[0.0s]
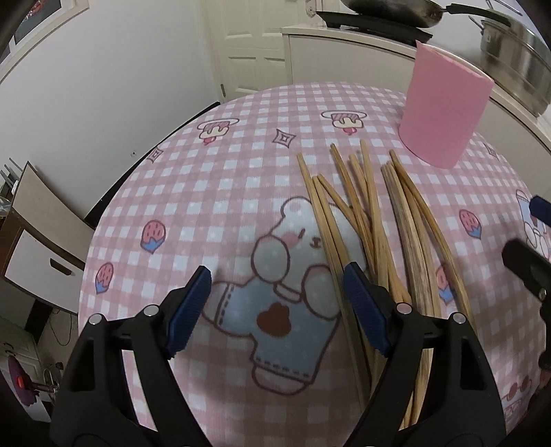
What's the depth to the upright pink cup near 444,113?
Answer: The camera is 0.125 m from the upright pink cup near 444,113.
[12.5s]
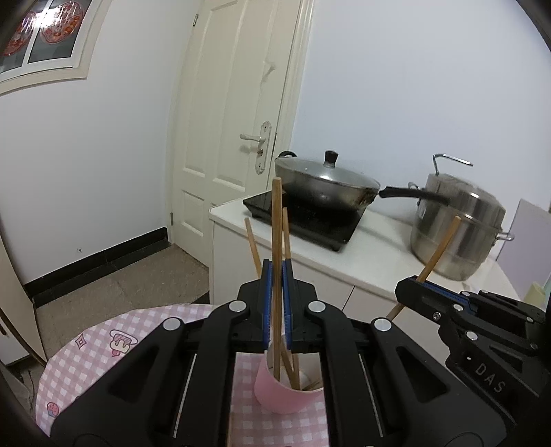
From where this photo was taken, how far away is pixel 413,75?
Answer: I'd say 0.558 m.
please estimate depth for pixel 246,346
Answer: It's roughly 0.066 m from the lens.
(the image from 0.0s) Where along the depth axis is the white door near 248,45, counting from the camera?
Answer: The white door near 248,45 sits about 0.957 m away.
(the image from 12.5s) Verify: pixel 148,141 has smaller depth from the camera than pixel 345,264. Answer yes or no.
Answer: no
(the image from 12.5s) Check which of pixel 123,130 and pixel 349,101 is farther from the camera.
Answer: Farther: pixel 123,130
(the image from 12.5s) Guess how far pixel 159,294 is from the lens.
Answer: Looks like 1.094 m.
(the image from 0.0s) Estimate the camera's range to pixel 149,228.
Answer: Approximately 0.159 m.
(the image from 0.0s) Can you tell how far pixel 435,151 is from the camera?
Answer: About 0.157 m.
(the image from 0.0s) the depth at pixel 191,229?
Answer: Looks like 0.155 m.
